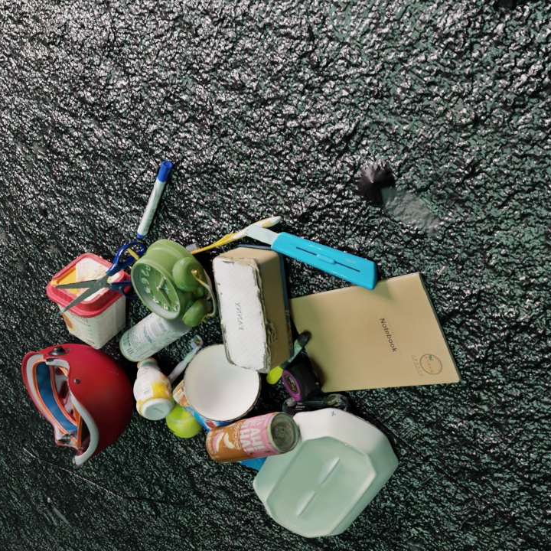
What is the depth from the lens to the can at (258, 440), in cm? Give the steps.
Edge pixels: (206, 448), (299, 428)
Real size across the line of sight ≈ 13.7 cm
Apparent size = √((299 − 206)² + (448 − 428)²) = 95 px
Focal length ≈ 700 px
Depth = focal length × real size / apparent size = 700 × 13.7 / 95 = 100.9 cm
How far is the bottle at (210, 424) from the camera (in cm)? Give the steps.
Edge pixels: (176, 387), (260, 469)
Real size across the line of sight ≈ 18.8 cm
Apparent size = √((260 − 176)² + (469 − 387)²) = 117 px
Depth = focal length × real size / apparent size = 700 × 18.8 / 117 = 112.5 cm
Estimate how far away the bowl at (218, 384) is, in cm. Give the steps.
Edge pixels: (190, 362), (250, 410)
Real size across the line of sight ≈ 11.7 cm
Apparent size = √((250 − 190)² + (410 − 362)²) = 77 px
Depth = focal length × real size / apparent size = 700 × 11.7 / 77 = 106.4 cm
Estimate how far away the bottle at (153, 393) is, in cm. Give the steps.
Edge pixels: (146, 359), (158, 420)
Real size across the line of sight ≈ 10.5 cm
Apparent size = √((158 − 146)² + (420 − 359)²) = 62 px
Depth = focal length × real size / apparent size = 700 × 10.5 / 62 = 118.5 cm
